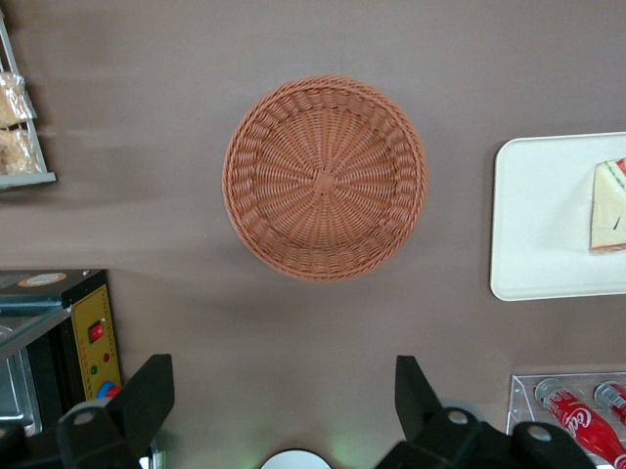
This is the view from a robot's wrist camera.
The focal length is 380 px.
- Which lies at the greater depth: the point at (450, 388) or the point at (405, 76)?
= point at (450, 388)
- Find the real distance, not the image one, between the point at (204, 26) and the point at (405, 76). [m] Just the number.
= 0.302
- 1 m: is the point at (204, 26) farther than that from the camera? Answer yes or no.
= no
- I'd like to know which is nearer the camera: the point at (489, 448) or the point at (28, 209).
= point at (489, 448)
